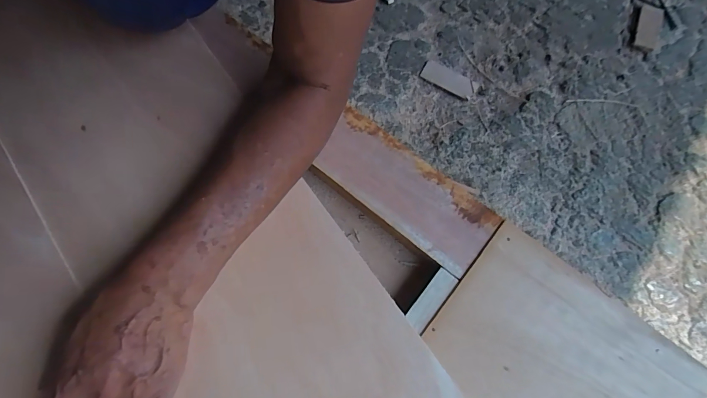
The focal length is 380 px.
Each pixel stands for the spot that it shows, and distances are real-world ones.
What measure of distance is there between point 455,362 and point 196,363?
225mm

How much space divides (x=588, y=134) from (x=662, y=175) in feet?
0.353

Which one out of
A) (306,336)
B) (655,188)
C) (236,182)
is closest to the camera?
(236,182)

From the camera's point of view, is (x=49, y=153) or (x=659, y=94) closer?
(x=49, y=153)

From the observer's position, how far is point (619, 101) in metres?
0.534

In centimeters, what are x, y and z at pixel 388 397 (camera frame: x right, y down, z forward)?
(2.9, 16.8, 31.7)

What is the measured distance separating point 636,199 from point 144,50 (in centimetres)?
63.1

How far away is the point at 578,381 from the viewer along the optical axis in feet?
1.090

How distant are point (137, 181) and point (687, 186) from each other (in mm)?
672

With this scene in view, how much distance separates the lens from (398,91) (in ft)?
1.731

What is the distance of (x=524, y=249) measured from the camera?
0.365 meters

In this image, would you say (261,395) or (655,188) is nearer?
(261,395)

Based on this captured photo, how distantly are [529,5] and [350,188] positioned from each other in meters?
0.439

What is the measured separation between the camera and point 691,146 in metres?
0.523

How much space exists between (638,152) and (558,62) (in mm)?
169

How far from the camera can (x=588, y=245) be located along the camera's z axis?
47.3cm

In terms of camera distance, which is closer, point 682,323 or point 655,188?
point 682,323

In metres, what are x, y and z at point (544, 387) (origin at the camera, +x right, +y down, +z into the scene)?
(0.168, 0.165, 0.330)

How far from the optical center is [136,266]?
11.31 inches

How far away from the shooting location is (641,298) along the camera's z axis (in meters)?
0.454

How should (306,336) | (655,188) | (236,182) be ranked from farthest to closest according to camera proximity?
(655,188), (306,336), (236,182)

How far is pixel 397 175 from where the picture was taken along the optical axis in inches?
15.08

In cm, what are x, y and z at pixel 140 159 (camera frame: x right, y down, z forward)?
(-21.2, -3.9, 37.3)
